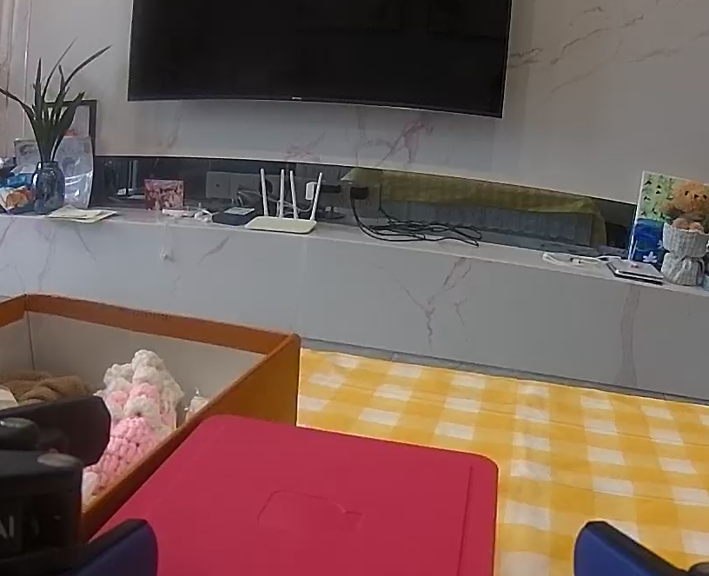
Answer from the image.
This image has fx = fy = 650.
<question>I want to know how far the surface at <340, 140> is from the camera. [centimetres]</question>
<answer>191.0 centimetres</answer>
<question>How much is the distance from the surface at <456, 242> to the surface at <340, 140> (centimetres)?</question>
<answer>46.4 centimetres</answer>
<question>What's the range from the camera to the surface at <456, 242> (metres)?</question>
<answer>1.801 metres</answer>
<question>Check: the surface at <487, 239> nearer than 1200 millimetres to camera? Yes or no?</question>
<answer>no</answer>
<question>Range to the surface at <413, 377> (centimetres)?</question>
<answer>58.1 centimetres</answer>
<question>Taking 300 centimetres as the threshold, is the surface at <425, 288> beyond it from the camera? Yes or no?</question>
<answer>no</answer>
